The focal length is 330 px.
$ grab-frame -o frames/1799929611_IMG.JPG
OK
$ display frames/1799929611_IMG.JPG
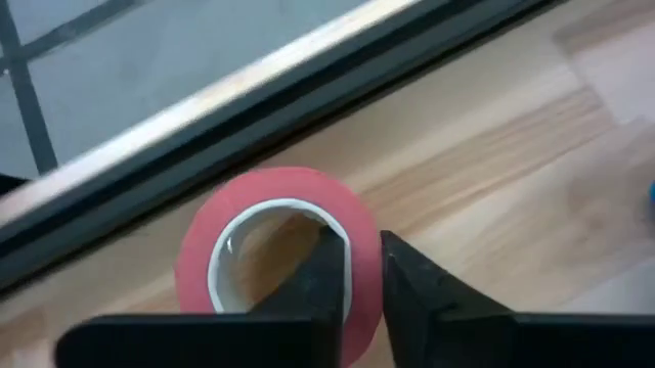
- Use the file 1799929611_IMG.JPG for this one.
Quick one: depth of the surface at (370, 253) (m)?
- 0.10 metres.
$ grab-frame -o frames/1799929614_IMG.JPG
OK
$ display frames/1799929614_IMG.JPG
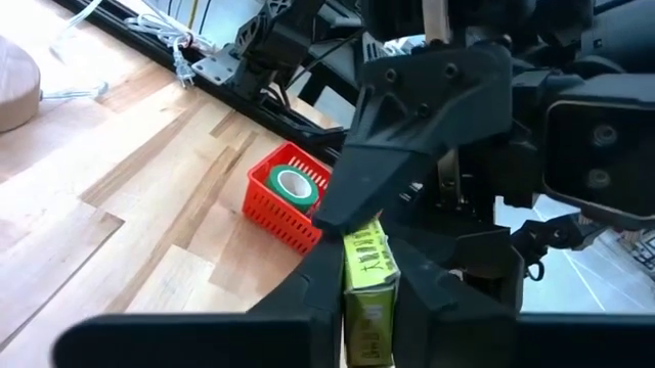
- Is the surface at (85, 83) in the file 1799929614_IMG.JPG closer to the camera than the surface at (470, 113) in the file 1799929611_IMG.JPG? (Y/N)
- N.
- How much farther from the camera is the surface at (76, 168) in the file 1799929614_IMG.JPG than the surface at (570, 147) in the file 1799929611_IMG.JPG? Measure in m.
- 0.19 metres.
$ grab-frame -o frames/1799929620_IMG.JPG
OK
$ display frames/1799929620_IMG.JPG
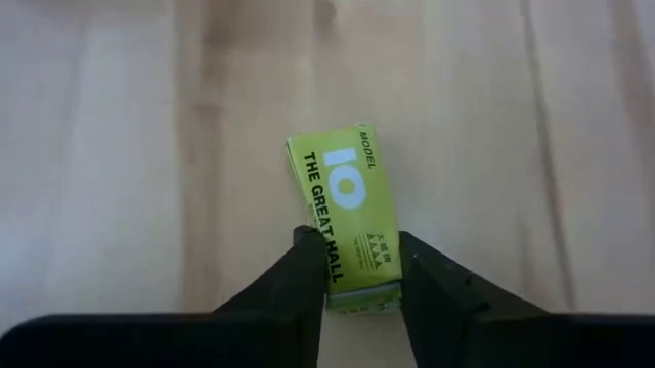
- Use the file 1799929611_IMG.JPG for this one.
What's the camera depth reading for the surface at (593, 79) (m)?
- 0.14 metres.
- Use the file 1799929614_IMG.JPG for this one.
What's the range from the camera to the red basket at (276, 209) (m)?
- 0.37 metres.
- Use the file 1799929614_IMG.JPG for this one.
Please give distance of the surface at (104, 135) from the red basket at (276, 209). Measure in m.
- 0.21 metres.
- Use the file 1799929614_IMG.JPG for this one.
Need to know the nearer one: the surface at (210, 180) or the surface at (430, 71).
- The surface at (430, 71).
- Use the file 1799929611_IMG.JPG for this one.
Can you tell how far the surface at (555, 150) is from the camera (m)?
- 0.13 metres.
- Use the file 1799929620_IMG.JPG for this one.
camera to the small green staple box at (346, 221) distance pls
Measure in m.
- 0.10 metres.
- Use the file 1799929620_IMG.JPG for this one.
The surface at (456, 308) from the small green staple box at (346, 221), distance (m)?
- 0.04 metres.
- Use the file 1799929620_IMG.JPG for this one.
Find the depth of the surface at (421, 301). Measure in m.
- 0.08 metres.
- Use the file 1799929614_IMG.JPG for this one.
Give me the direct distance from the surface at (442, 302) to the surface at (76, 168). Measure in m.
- 0.37 metres.
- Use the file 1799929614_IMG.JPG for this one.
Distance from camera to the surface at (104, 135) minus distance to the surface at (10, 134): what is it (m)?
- 0.06 metres.
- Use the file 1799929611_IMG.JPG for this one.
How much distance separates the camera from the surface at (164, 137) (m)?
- 0.14 metres.
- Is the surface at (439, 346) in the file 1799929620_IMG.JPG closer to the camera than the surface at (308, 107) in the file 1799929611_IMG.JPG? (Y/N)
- Y.
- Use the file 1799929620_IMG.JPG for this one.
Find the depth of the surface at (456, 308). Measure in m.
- 0.06 metres.
